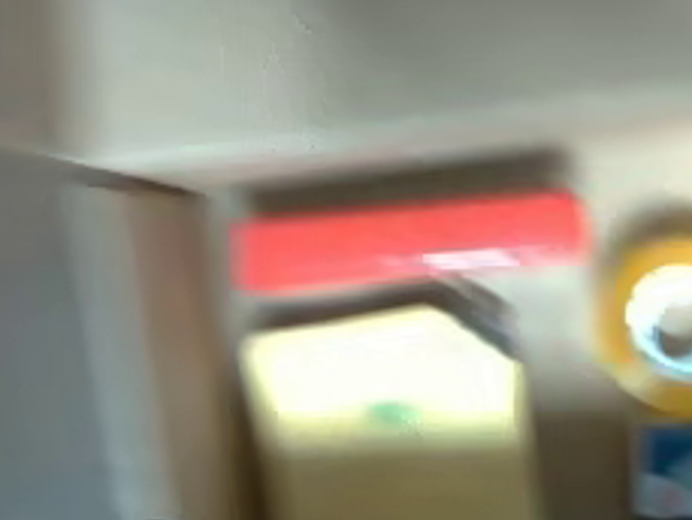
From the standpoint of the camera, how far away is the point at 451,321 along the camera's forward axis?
0.309m

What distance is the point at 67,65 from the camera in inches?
9.01

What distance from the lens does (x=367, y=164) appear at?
1.029 ft

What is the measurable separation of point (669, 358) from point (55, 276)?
19.7 centimetres

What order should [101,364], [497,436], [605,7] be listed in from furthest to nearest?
[101,364] → [497,436] → [605,7]

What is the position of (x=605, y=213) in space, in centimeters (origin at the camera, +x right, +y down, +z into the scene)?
(8.7, -1.5, 31.7)

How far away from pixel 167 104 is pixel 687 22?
0.396ft

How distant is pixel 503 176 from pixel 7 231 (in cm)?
15.7

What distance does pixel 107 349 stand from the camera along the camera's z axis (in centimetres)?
33.0

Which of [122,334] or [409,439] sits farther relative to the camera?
[409,439]

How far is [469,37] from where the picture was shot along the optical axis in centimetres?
22.3

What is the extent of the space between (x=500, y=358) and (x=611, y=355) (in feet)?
0.119

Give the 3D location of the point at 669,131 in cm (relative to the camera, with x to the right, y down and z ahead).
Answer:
(10.8, -4.3, 31.3)

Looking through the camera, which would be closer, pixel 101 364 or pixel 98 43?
pixel 98 43

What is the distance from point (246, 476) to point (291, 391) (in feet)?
0.099

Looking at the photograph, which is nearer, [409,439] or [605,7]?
[605,7]

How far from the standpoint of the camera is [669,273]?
0.301 m

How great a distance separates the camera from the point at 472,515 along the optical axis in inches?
12.26

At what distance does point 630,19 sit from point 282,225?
4.75 inches

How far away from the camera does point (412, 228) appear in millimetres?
288

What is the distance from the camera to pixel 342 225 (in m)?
0.292

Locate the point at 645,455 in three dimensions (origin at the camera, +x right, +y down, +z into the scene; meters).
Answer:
(0.096, 0.063, 0.305)

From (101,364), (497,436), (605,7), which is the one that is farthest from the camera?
(101,364)
